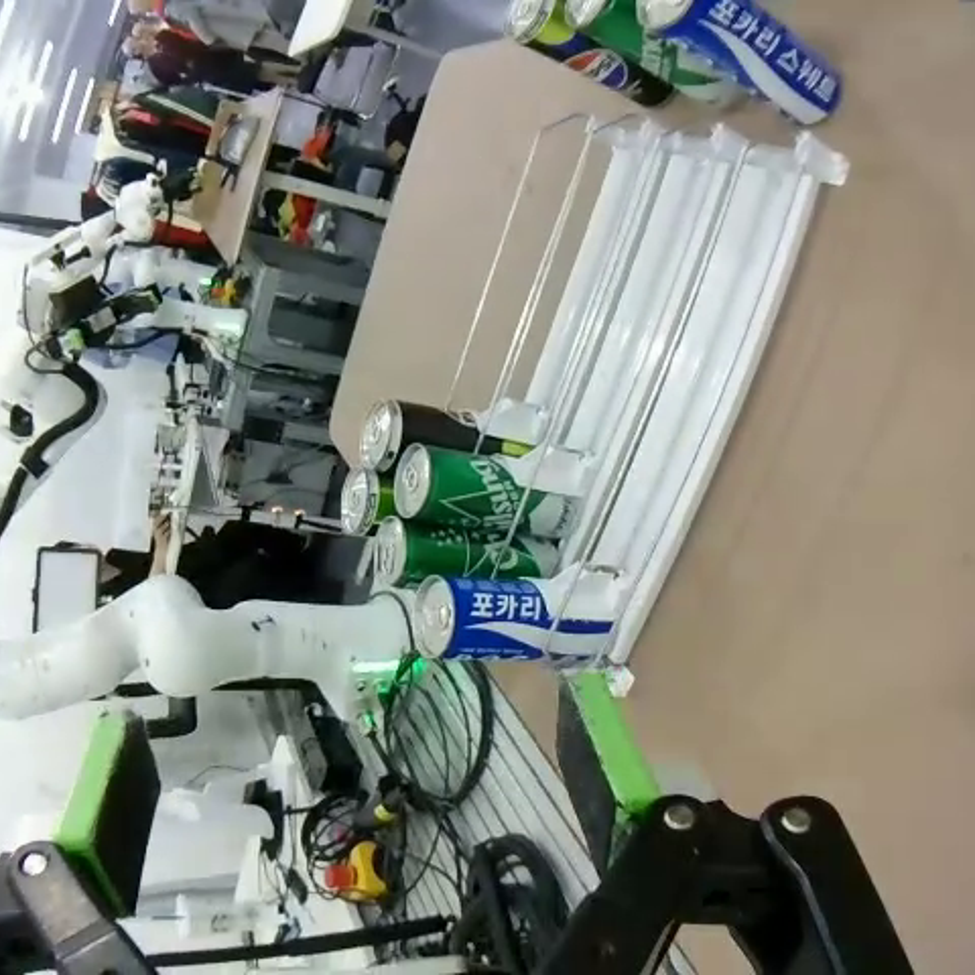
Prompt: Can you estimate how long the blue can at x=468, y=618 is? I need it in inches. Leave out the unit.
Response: 5.3

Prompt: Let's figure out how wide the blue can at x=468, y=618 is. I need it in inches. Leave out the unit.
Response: 1.9

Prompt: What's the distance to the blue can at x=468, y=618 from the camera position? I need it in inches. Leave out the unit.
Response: 17.1

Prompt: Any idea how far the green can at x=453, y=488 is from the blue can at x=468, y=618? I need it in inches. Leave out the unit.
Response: 3.7

